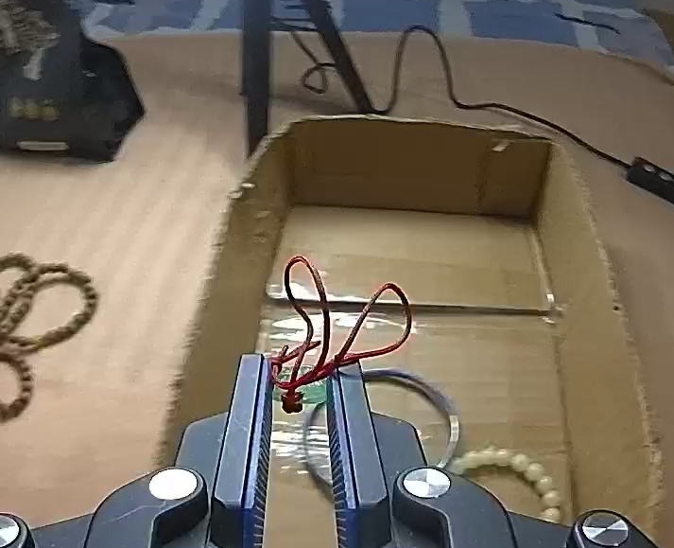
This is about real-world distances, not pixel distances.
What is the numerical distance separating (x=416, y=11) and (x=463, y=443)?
50.7 cm

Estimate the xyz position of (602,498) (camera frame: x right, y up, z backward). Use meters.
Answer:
(0.108, -0.092, -0.207)

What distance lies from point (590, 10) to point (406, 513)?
71.7cm

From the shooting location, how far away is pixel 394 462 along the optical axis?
88 millimetres

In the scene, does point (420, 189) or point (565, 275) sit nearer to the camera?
point (565, 275)

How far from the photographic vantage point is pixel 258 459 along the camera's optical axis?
8.8cm

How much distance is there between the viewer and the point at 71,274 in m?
0.325

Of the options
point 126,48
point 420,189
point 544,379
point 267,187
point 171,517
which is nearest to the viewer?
point 171,517

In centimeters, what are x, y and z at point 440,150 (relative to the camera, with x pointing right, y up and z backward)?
(6.0, 7.0, -32.7)

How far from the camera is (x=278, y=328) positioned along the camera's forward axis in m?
0.298

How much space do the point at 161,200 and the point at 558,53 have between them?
0.397m

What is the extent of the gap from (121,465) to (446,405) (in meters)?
0.154

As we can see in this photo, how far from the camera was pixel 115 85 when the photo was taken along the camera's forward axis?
39.7cm

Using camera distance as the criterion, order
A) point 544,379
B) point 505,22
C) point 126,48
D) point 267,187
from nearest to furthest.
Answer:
point 544,379, point 267,187, point 126,48, point 505,22

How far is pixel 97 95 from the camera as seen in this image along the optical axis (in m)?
0.379

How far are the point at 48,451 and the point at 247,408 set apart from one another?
0.206 meters

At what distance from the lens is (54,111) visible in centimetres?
37.7

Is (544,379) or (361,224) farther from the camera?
(361,224)

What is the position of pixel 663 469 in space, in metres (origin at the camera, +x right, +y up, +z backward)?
(0.158, -0.098, -0.240)

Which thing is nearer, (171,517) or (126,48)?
(171,517)

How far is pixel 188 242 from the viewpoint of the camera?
0.350m

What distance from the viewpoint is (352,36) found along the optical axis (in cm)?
53.4

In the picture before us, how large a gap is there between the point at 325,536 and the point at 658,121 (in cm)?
42.6
